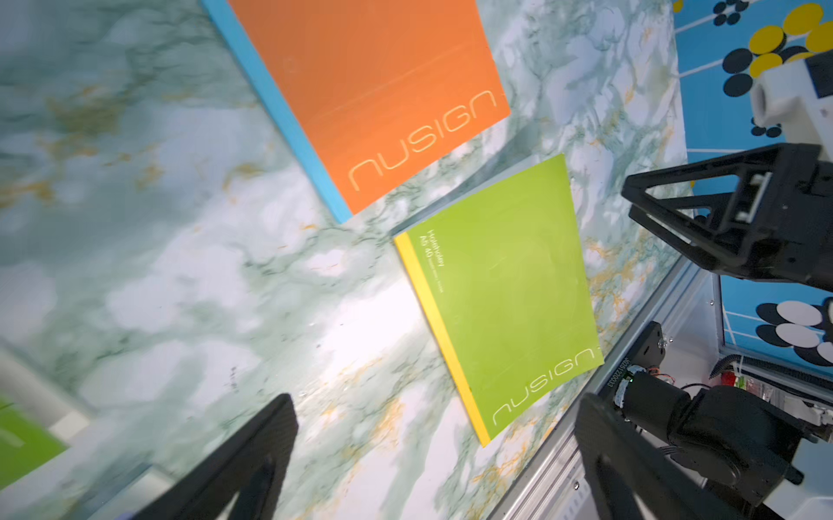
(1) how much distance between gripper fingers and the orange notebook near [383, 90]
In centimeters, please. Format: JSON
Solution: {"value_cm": 16.9}
